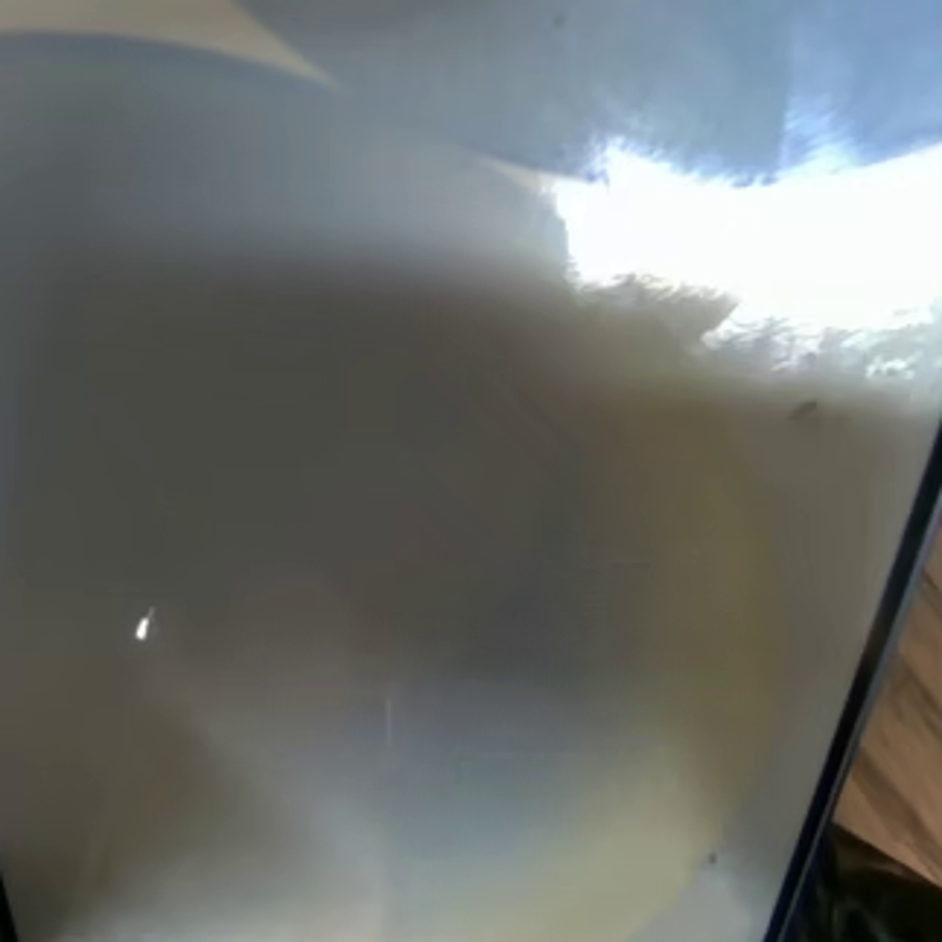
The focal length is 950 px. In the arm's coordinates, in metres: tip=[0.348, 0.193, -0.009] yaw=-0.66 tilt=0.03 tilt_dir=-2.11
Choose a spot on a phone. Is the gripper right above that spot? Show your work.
Phone: pixel (418, 331)
Going straight down, the gripper lands at: (390, 862)
Offset right in the picture ≈ 0.001 m
Offset up in the picture ≈ 0.055 m
Picture right, in the arm's axes = (cos(yaw), sin(yaw)) = (cos(-0.66), sin(-0.66)) = (0.790, -0.613)
Picture up, in the arm's axes = (-sin(yaw), cos(yaw)) = (0.613, 0.790)
Move = offset right × picture right + offset up × picture up = 0.001 × (0.790, -0.613) + 0.055 × (0.613, 0.790) = (0.035, 0.043) m
Goal = tip + move = (0.348, 0.193) + (0.035, 0.043) = (0.383, 0.236) m
Distance to move = √(0.035² + 0.043²) = 0.055 m
Lined up (within 0.02 m)? 0.055 ≥ 0.02, so no
